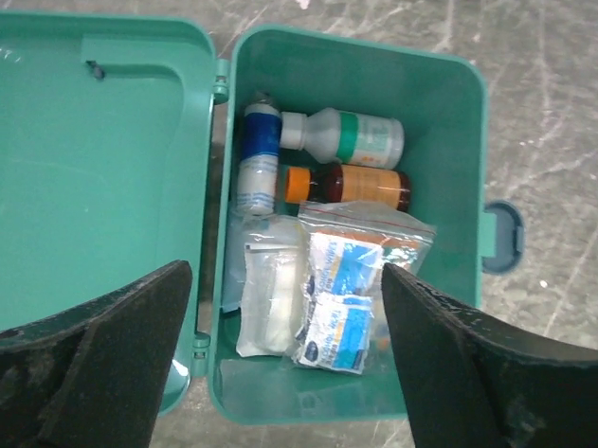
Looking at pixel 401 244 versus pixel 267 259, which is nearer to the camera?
pixel 401 244

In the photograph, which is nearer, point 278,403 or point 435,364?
point 435,364

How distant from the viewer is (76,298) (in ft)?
0.739

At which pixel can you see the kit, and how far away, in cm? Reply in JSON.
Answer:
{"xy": [453, 120], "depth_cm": 25.3}

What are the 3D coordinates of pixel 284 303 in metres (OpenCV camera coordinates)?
(-0.010, 0.058, 0.269)

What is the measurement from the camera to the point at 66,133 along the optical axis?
22.4 cm

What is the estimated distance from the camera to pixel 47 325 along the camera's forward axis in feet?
0.274

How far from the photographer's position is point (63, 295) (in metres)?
0.225

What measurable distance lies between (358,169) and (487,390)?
0.800ft

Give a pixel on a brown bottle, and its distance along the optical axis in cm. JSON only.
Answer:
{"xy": [348, 185], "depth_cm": 29.1}

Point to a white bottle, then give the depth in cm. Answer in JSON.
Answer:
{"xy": [353, 137], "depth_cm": 29.2}

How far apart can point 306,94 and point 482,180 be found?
0.138 metres

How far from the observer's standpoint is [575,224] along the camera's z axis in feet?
1.267

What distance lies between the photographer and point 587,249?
1.272 ft

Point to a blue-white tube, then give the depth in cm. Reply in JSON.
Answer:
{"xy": [258, 159], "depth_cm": 27.8}

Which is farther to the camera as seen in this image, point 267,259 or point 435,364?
point 267,259

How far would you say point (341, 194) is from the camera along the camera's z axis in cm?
29.1

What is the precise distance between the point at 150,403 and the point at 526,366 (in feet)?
0.345

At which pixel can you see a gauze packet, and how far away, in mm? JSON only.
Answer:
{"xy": [268, 301], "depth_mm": 273}

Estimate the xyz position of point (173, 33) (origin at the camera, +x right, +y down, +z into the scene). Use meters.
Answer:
(-0.070, -0.107, 0.208)

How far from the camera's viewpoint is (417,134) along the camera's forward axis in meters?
0.301
